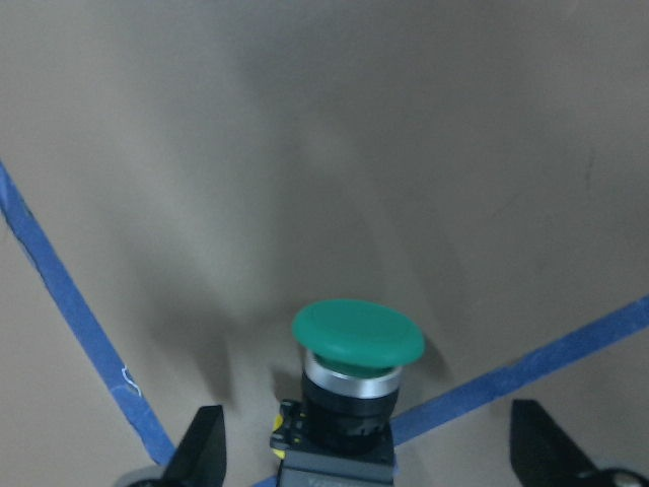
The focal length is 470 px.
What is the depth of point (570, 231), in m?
0.156
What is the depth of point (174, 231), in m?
0.161
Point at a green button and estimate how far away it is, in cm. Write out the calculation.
Pixel: (350, 332)
Endpoints: (293, 324), (423, 342)
Apparent span = √((423 - 293)² + (342 - 324)²) = 131 px
True span ≈ 3.9 cm
Distance = focal length × true span / apparent span = 470 × 3.9 / 131 = 14.0 cm
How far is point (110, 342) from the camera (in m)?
0.167
